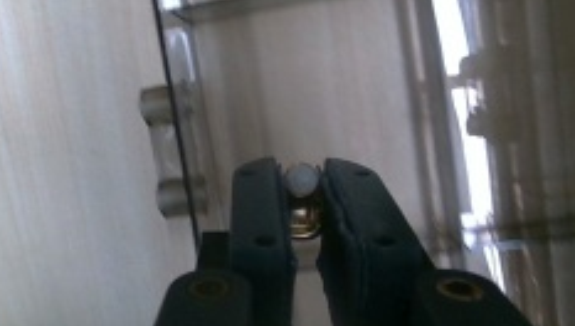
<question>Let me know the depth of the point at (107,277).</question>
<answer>16.1 cm</answer>
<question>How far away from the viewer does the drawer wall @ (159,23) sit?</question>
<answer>15.2 cm</answer>
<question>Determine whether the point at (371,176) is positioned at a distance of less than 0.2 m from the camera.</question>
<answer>yes</answer>
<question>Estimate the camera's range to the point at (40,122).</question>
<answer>15.7 cm</answer>
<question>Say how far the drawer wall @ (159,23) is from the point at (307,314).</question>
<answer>9.5 cm</answer>
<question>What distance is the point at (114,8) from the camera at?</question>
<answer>15.3 cm</answer>
